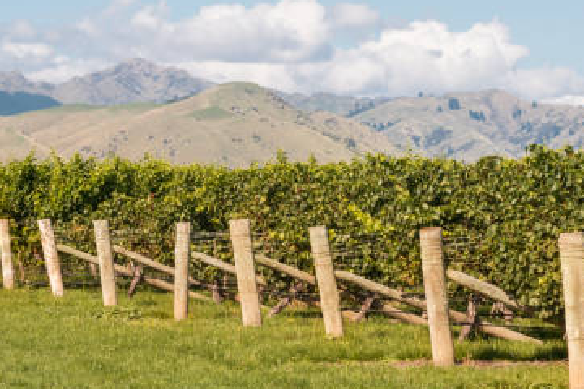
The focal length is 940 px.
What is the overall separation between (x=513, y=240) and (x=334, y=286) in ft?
10.6

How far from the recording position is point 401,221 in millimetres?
18633

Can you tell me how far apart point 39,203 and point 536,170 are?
18.4 metres

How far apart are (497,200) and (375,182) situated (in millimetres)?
2996

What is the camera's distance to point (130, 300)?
2328 cm

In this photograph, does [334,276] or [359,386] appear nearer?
[359,386]

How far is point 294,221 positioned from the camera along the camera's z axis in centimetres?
2165

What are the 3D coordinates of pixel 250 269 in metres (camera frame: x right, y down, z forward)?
(-0.81, 1.47, 18.46)

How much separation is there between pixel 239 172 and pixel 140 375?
10.4 meters

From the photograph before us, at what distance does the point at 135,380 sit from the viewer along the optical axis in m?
14.0

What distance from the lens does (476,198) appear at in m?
17.7

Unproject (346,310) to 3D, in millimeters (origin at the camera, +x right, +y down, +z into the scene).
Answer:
(1134, 2419, 19814)

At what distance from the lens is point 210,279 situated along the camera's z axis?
78.3 ft

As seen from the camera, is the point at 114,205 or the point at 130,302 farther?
the point at 114,205

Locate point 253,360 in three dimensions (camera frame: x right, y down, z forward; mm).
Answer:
(-609, 2643, 15106)

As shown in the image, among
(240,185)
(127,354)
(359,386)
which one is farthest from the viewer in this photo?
(240,185)

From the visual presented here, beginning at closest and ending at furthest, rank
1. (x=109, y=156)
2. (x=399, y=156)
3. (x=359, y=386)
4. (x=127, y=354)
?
1. (x=359, y=386)
2. (x=127, y=354)
3. (x=399, y=156)
4. (x=109, y=156)

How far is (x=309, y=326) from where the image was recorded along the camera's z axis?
59.1 ft

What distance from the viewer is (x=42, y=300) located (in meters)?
23.4

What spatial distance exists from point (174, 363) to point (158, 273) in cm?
1135

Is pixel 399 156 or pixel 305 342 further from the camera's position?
pixel 399 156

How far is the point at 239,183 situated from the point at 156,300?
359cm

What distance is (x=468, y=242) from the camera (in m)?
17.5
